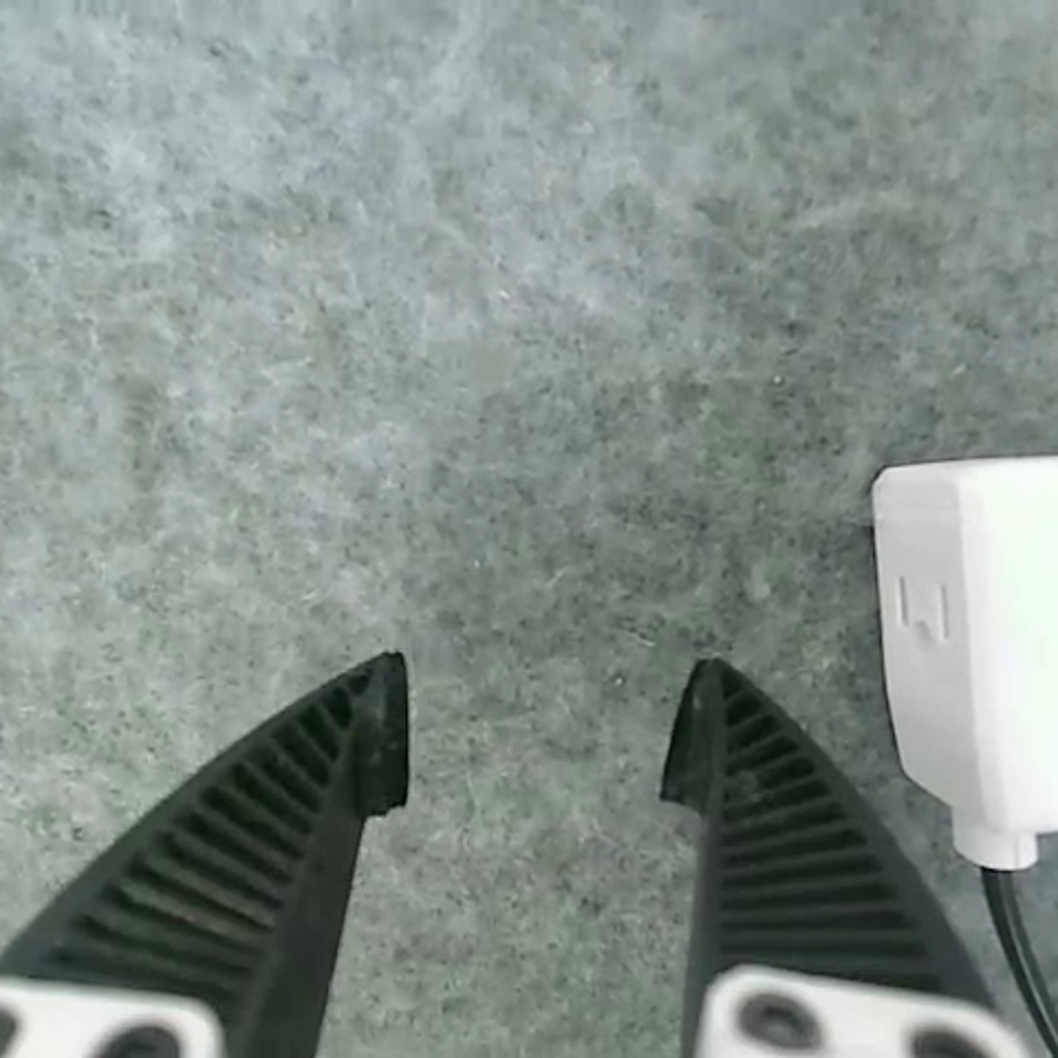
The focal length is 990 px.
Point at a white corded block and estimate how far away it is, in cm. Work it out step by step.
Location: (997, 651)
Opposite edges: (1022, 459), (1022, 869)
Size in the image = 869 - 459 = 410 px
Real size ≈ 5.7 cm
Depth = focal length × real size / size in the image = 990 × 5.7 / 410 = 13.8 cm
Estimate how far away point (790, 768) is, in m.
0.106
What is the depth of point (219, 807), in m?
0.101
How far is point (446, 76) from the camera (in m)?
0.154
